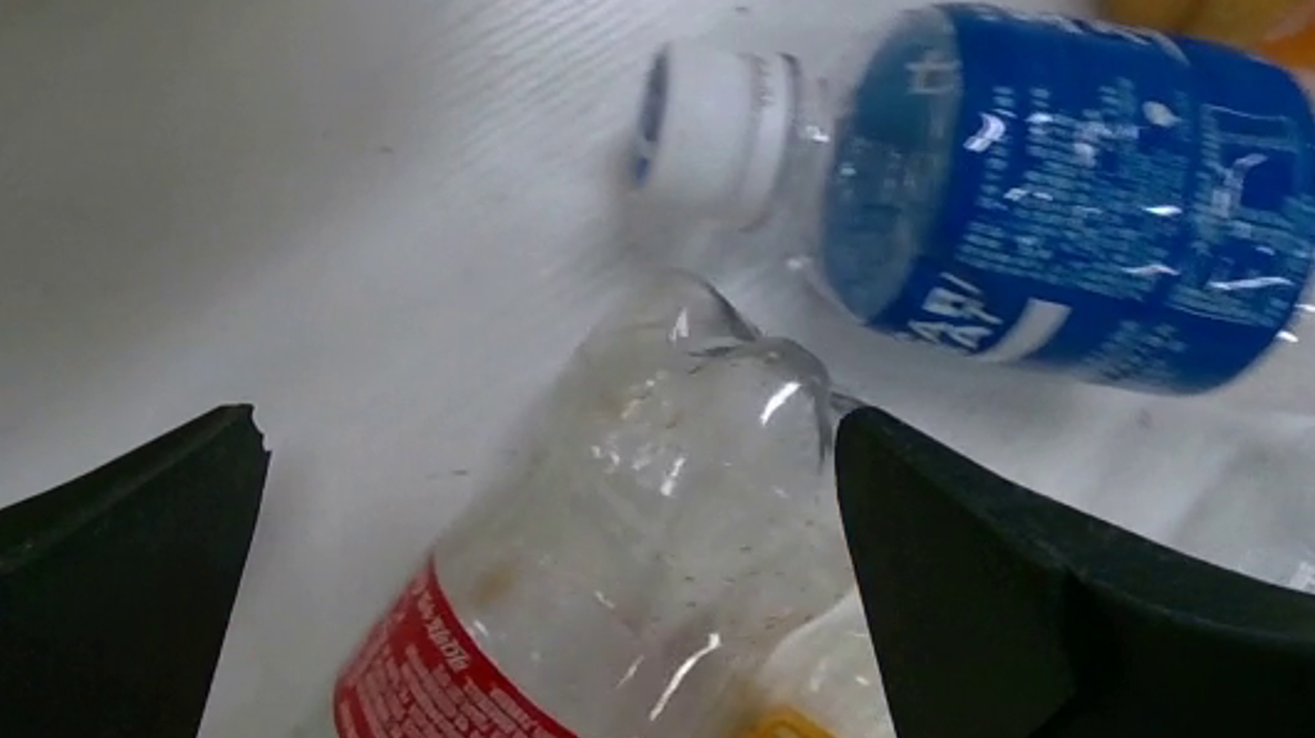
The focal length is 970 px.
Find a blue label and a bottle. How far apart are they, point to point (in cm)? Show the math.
Blue label: at (1118, 226), depth ~ 15.2 cm
Bottle: at (536, 702), depth ~ 14.1 cm
Gap across the image ~ 11.5 cm
Depth gap = 15.2 - 14.1 = 1.1 cm
Distance = sqrt(gap across the image**2 + depth gap**2) = sqrt(11.5**2 + 1.1**2) = 11.6 cm
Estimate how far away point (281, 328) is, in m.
0.190
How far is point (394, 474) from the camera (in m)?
0.194
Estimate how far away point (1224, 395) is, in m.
0.221
